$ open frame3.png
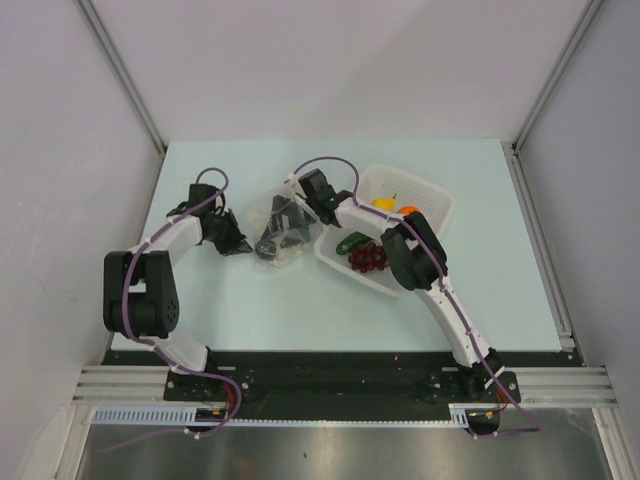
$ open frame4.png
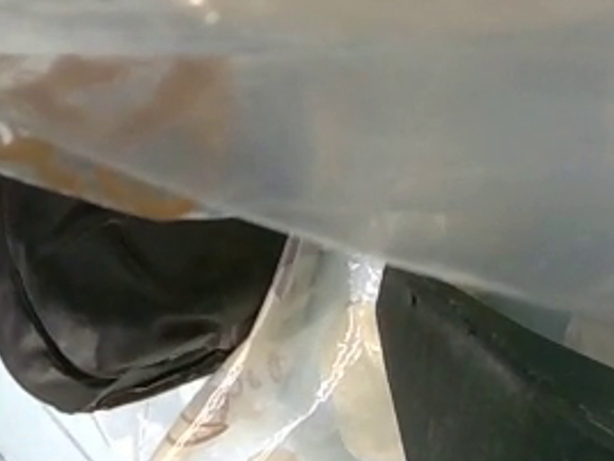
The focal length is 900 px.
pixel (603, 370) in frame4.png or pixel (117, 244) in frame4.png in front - Pixel (603, 370) in frame4.png.
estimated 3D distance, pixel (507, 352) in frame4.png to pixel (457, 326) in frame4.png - 0.5 in.
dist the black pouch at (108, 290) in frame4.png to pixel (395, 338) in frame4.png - 1.8 in.
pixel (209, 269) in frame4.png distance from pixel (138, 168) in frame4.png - 0.7 in.
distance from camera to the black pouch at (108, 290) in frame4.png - 5.1 in.
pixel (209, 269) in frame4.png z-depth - 5.1 in.
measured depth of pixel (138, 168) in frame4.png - 4.9 in.
